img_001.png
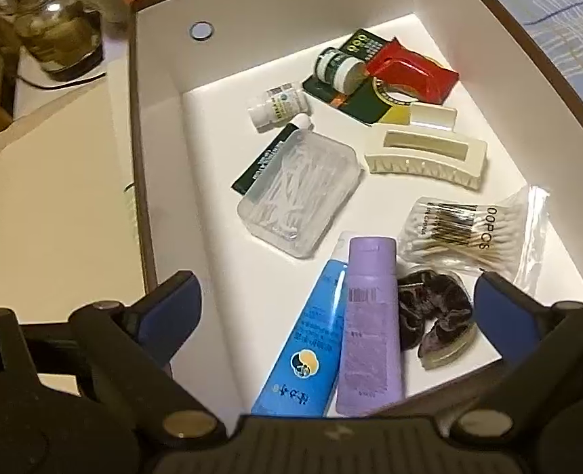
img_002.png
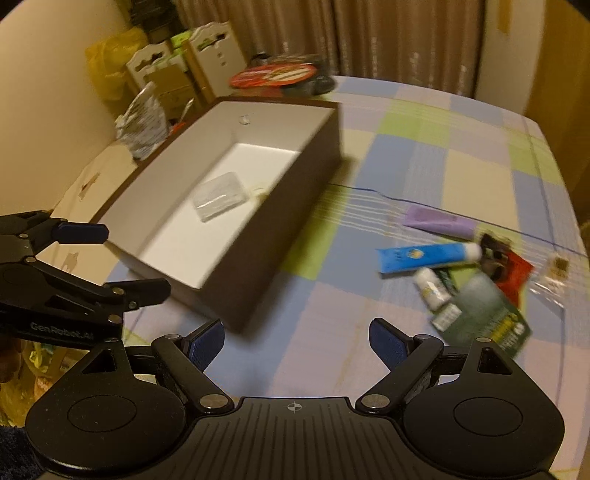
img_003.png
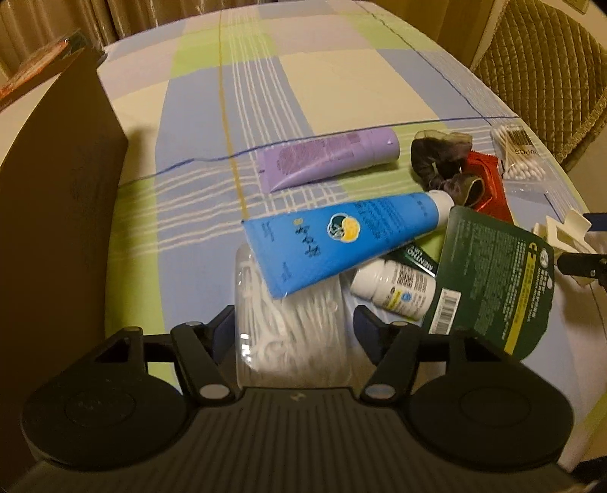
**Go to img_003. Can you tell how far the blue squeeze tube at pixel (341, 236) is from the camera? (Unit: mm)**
That's 144 mm.

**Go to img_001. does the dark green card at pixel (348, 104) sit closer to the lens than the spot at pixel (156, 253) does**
no

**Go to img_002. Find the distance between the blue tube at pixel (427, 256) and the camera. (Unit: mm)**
Approximately 312 mm.

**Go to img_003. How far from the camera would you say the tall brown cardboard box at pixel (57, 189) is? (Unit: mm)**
Roughly 121 mm.

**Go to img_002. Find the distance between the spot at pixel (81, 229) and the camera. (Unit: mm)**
I'd estimate 184 mm.

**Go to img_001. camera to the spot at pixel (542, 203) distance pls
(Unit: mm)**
Depth: 307 mm.

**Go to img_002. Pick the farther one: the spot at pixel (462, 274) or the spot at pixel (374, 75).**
The spot at pixel (374, 75) is the more distant one.

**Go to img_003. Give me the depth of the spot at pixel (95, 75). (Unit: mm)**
Maybe 158 mm.

